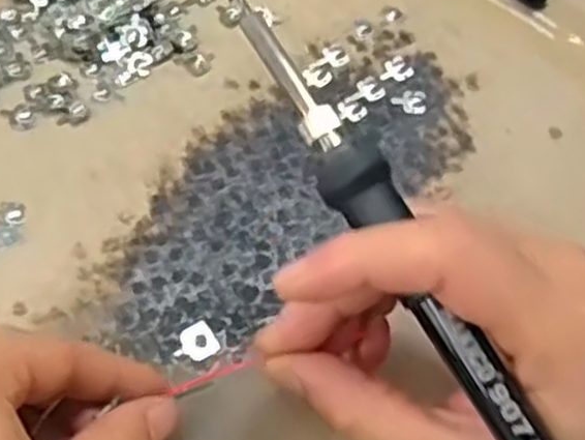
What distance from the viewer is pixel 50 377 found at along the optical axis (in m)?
0.247

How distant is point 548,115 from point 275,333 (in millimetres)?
199

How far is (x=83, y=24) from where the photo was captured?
386mm

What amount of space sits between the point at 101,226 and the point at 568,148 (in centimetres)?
21.6

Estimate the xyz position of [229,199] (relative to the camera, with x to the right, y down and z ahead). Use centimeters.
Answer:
(-2.7, -0.9, 35.6)

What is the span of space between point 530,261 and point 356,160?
2.24 inches

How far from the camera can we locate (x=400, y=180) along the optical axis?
36.7cm

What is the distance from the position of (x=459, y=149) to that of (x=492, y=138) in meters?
0.017

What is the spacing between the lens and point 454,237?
0.223m

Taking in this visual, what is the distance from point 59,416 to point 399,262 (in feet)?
0.438

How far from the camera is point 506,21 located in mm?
421

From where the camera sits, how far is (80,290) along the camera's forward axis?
324 millimetres

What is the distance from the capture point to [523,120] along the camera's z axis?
1.287 ft

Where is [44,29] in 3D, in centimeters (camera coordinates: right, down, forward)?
(-11.9, -9.2, 38.8)

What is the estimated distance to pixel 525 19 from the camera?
42.4 cm

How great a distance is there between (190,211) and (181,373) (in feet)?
0.233

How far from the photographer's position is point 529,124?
0.392 metres

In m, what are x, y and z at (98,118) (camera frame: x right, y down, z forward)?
(-0.088, -0.046, 0.367)
